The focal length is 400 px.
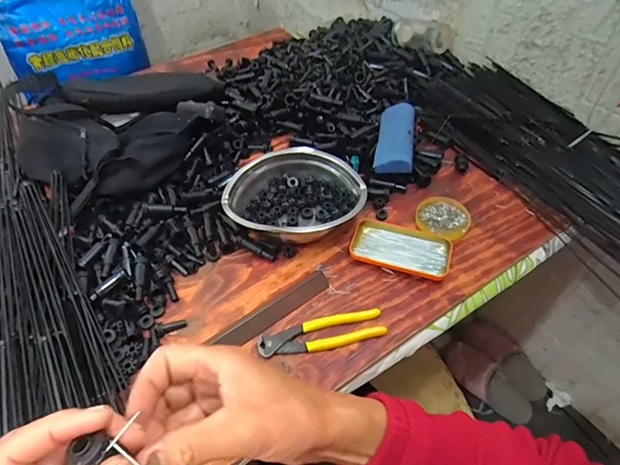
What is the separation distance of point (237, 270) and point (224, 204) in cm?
10.5

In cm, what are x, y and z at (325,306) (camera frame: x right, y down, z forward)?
(2.1, 10.5, 56.5)

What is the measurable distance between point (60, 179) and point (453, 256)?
2.141 ft

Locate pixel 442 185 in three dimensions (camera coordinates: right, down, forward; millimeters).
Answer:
(239, -84, 721)

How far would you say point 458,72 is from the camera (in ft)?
2.903

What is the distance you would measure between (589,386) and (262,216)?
43.18 inches

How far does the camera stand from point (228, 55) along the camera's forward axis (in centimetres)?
107.6

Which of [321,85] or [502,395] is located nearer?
[321,85]

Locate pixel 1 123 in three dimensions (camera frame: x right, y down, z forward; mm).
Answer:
(-680, -241, 882)

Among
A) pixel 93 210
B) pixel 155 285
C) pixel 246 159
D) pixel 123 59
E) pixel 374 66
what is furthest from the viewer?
pixel 123 59

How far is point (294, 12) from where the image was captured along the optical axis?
1.513m

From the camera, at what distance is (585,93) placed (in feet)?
2.503

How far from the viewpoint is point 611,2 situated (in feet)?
2.146

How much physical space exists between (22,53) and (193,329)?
1397 mm

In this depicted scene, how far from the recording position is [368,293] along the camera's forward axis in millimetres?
569

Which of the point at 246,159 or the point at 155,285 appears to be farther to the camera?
the point at 246,159

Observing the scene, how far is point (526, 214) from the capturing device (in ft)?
2.208

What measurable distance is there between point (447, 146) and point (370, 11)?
0.613 m

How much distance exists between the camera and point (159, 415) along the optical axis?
256 mm

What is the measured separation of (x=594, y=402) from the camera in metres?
1.144

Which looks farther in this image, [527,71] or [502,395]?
[502,395]

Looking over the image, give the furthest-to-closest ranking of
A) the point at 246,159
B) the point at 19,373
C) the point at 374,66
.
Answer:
the point at 374,66
the point at 246,159
the point at 19,373

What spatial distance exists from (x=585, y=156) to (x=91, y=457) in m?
0.817
